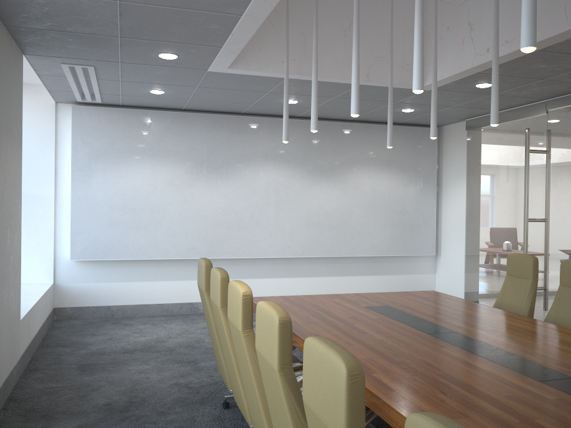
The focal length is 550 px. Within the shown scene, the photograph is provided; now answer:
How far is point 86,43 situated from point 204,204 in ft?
13.7

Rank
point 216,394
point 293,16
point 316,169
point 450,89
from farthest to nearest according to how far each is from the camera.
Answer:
point 316,169 → point 450,89 → point 293,16 → point 216,394

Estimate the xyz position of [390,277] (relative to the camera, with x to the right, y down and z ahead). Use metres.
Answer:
(2.04, 1.23, 10.64)

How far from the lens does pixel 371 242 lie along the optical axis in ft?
33.8

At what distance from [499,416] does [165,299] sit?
749 centimetres

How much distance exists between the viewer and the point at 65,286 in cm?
901

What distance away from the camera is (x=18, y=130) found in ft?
19.2

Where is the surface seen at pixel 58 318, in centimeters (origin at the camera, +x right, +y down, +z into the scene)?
(-366, 169, 898)

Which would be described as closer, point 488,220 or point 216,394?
point 216,394

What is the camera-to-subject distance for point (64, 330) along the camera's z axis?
324 inches

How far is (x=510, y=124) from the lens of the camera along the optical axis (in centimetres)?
878

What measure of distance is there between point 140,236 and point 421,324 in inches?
224

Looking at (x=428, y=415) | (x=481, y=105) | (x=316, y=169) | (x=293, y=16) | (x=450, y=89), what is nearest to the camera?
(x=428, y=415)

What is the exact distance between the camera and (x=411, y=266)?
35.3 ft

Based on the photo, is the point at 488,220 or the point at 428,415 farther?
the point at 488,220

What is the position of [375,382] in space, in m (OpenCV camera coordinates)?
(0.51, 0.96, 3.13)

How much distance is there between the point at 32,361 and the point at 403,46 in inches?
237

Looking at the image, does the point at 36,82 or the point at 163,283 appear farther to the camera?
the point at 163,283

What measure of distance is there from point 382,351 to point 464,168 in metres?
6.97

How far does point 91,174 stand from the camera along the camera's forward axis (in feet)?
29.2

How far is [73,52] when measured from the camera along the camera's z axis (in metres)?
5.92

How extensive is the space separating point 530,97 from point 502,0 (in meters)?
2.52

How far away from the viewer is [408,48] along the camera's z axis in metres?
7.12
